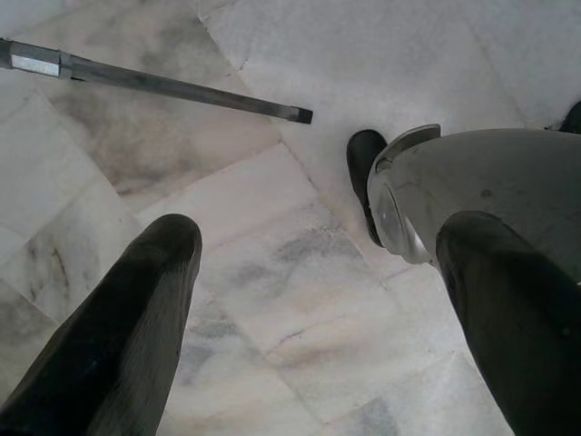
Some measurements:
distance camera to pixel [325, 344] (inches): 25.4
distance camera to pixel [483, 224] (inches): 3.5
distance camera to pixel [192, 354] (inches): 26.8
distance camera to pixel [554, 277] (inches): 2.6
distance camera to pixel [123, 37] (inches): 21.8
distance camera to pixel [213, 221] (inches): 24.1
